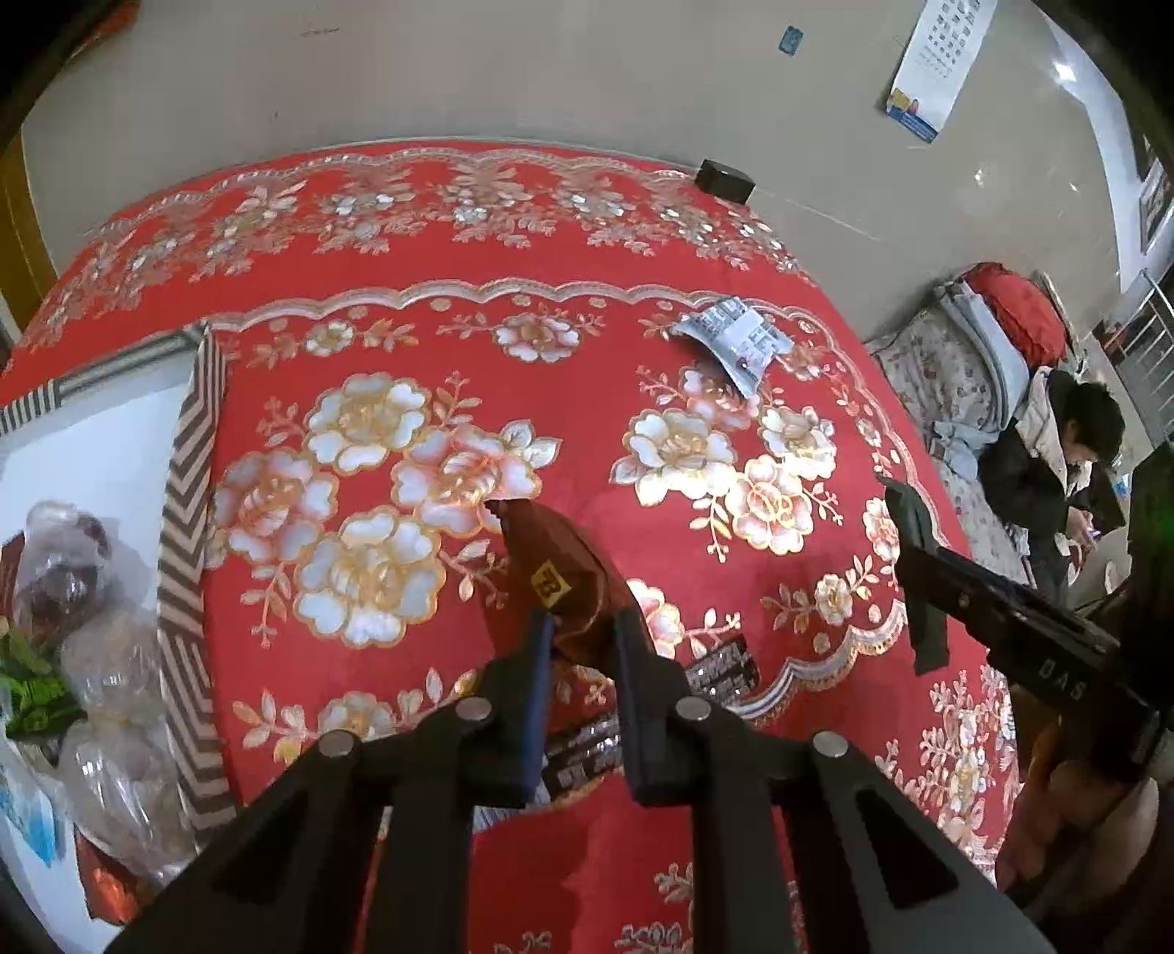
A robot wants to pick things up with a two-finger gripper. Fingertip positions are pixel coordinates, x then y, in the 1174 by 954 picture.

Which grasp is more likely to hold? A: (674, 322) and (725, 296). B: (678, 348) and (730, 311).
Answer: B

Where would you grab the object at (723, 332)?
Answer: [[690, 310], [780, 375]]

